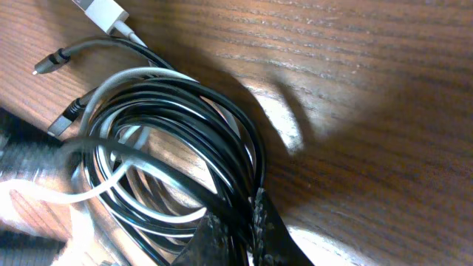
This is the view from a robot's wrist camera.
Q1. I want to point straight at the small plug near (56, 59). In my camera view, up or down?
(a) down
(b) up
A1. b

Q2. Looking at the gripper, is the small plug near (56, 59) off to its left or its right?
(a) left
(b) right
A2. a

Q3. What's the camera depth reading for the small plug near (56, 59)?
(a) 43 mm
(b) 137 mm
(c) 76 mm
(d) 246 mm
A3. b

